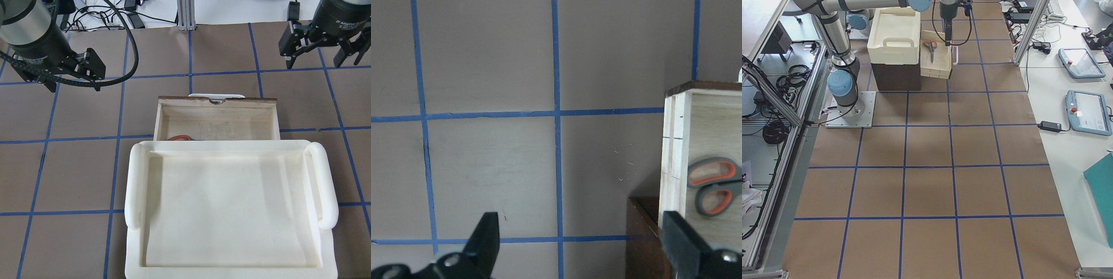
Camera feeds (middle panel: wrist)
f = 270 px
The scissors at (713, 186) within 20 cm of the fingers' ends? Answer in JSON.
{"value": false}
